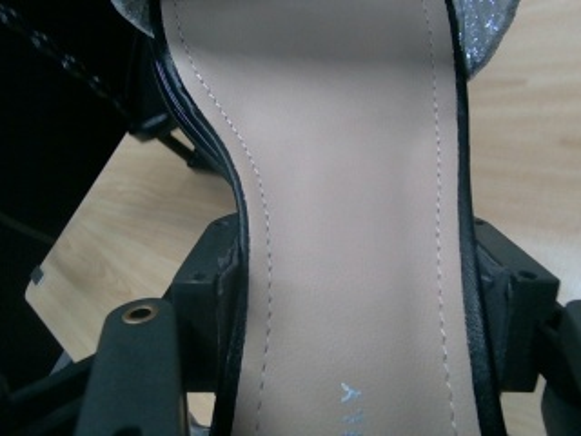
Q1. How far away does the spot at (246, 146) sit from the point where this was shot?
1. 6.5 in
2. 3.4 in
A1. 2

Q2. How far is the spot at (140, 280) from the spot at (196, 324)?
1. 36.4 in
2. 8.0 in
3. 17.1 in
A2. 3

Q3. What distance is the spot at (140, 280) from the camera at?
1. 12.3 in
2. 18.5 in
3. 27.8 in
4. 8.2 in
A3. 2

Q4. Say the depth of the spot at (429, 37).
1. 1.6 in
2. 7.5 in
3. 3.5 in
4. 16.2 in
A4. 3

